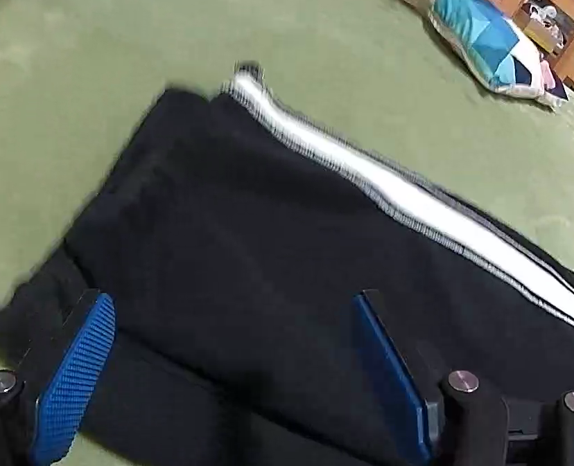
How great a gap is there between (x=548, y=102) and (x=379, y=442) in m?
0.839

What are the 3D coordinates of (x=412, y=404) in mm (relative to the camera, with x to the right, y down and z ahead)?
(25, 33, 75)

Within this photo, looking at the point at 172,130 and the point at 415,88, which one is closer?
the point at 172,130

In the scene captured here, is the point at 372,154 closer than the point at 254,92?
No

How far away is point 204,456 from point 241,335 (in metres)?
0.054

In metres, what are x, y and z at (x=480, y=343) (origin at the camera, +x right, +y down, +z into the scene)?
(0.124, 0.072, 0.246)

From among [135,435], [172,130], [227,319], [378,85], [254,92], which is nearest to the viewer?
[135,435]

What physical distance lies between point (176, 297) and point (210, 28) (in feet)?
0.973

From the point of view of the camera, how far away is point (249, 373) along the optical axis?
0.545 ft

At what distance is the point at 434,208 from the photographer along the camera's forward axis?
0.991 feet

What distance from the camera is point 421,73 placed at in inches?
20.84

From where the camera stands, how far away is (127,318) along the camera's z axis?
0.161 meters

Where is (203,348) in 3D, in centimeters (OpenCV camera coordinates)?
(-3.3, 4.7, 16.6)

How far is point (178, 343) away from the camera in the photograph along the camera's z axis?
163mm

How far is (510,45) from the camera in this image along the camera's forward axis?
607mm

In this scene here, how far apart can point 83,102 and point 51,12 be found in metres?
0.131

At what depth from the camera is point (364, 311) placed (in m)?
0.106

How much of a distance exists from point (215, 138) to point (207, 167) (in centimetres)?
2.5

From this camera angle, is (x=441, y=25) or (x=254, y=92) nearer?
(x=254, y=92)

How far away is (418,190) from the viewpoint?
0.306 meters

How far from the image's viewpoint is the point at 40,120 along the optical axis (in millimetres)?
214

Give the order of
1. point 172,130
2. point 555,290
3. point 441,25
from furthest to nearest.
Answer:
point 441,25
point 555,290
point 172,130

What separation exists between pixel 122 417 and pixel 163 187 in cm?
11.5
